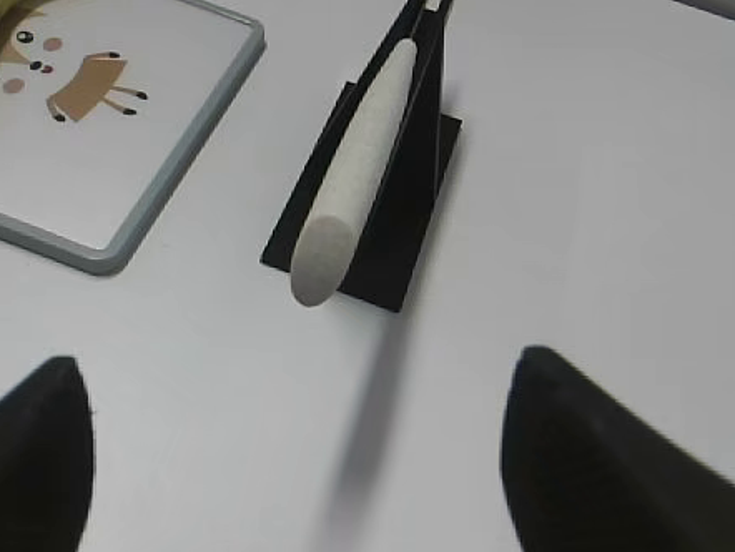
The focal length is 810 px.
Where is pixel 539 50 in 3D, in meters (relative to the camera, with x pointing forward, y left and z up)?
(0.577, -0.120, 0.158)

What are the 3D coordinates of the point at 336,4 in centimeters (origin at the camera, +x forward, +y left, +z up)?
(56.0, 2.1, 18.8)

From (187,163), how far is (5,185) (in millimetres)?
95

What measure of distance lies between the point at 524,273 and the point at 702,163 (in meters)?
0.168

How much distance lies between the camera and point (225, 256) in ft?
1.380

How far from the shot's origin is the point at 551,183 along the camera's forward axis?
50.2 cm

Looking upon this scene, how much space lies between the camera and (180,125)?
457 mm

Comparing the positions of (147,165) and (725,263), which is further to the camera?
(725,263)

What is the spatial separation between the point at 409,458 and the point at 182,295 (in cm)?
13.5

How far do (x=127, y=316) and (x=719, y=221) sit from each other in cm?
35.2

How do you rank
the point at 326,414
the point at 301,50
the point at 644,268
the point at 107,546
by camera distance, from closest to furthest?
the point at 107,546 → the point at 326,414 → the point at 644,268 → the point at 301,50

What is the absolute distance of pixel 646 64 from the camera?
0.590 metres

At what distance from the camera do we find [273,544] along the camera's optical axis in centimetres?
34.1

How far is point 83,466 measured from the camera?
11.2 centimetres

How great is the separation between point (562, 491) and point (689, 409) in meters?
0.351

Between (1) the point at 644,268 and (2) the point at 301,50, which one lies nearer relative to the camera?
(1) the point at 644,268

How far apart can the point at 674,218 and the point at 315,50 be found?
246 millimetres

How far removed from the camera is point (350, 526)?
352 millimetres

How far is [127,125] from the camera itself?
44.8cm

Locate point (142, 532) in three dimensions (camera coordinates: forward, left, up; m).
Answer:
(0.332, 0.092, -0.104)

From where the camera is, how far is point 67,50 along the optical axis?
0.473 m

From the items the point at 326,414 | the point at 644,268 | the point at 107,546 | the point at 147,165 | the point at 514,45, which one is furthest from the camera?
the point at 514,45
